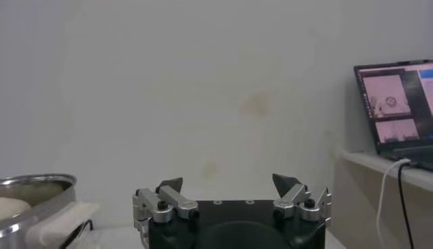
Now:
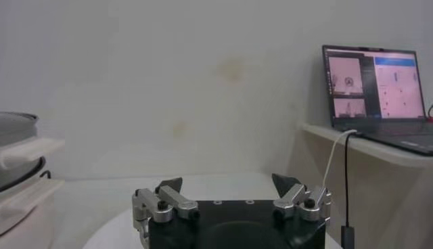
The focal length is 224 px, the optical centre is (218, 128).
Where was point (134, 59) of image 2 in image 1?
[162, 104]
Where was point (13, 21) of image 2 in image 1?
[59, 85]
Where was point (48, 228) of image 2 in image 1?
out of view
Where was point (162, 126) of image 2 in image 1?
[193, 167]
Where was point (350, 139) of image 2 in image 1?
[404, 170]
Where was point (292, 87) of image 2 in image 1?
[326, 114]
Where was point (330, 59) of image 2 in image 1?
[365, 80]
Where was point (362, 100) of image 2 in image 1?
[411, 120]
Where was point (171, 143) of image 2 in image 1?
[203, 183]
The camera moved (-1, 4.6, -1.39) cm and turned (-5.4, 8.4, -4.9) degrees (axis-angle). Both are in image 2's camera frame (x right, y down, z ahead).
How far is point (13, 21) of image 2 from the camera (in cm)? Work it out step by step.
Same point in image 1: (59, 85)
Lens distortion: small
Without the rotation = (59, 85) rotated by (5.4, -8.4, 4.9) degrees = (4, 38)
Disparity in y = 38 - 21 = 17 px
Pixels from centre = 38 - 128 = -90 px
Depth = (focal length * move down - pixels from centre * move ahead) / disparity = (224 * 4.6 - (-90) * (-1.39)) / 17 = (1030.4 - 125.1) / 17 = 905.3 / 17 = 53.3 cm
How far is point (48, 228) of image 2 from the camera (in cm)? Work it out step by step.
Same point in image 1: out of view, so can't triangulate
Depth by eye ~ 36.7 cm
